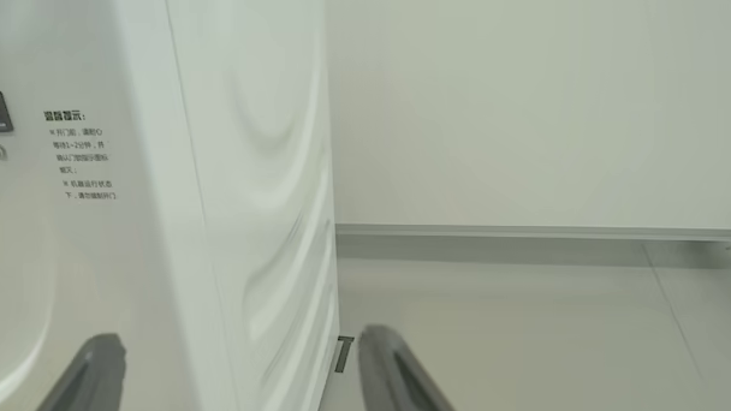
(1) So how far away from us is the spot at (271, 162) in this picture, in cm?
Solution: 46.3
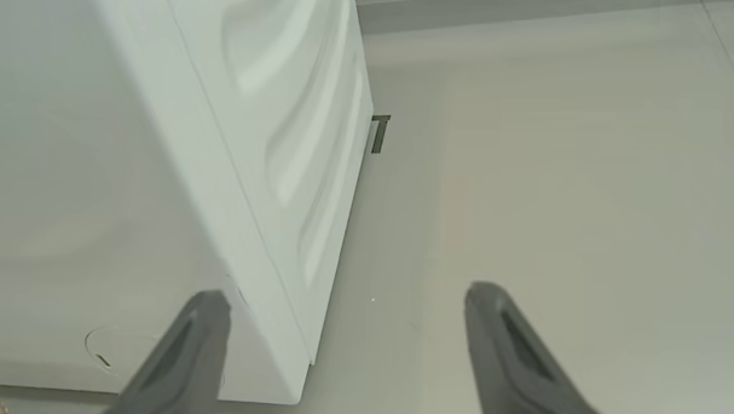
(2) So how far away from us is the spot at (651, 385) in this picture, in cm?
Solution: 48.1
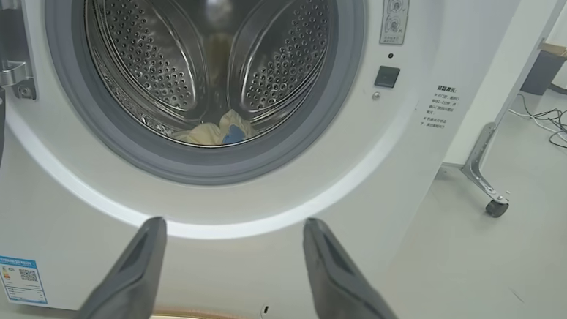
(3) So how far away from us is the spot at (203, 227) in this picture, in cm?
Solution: 49.2
